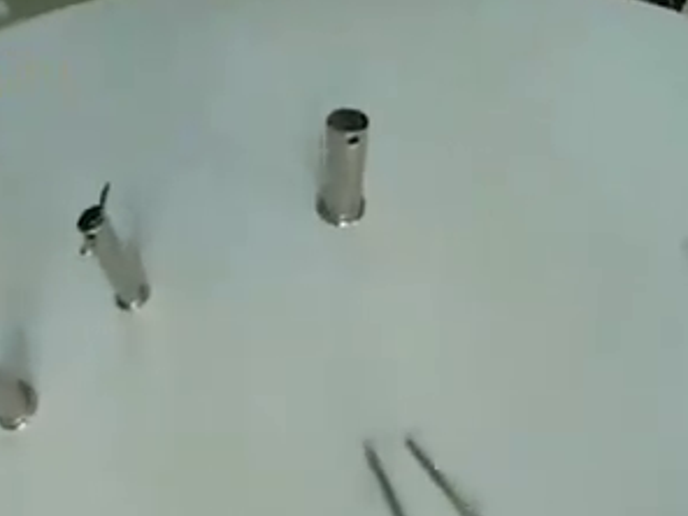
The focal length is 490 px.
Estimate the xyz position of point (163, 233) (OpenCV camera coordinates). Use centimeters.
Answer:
(-9.7, -1.5, 25.5)

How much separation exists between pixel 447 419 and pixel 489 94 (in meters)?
0.255

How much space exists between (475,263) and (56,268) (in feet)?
0.742

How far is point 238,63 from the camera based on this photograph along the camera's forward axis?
358 millimetres

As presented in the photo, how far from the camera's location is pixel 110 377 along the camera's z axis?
0.670ft

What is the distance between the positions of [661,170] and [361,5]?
11.86 inches

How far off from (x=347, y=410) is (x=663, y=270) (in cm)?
22.0

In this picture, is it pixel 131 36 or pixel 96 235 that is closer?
pixel 96 235

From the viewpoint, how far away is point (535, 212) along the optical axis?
28.2 cm

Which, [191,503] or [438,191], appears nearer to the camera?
[191,503]

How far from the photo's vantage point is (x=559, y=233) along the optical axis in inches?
10.80

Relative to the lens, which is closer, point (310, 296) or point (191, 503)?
point (191, 503)

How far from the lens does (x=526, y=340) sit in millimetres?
230

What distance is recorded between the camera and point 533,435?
0.660 feet

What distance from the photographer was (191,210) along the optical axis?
265 mm

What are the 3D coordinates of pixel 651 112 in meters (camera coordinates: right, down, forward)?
(0.282, -0.144, 0.379)

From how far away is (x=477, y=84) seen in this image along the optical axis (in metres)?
0.360

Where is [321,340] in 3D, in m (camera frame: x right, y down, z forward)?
(-0.010, 0.037, 0.223)

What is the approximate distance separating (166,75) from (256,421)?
279mm

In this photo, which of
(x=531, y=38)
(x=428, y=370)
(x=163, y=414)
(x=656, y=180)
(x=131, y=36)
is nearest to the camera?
(x=163, y=414)

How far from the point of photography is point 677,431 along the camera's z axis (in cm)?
20.5

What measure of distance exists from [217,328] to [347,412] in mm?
72

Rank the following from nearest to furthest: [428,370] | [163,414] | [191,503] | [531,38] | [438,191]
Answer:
[191,503] < [163,414] < [428,370] < [438,191] < [531,38]
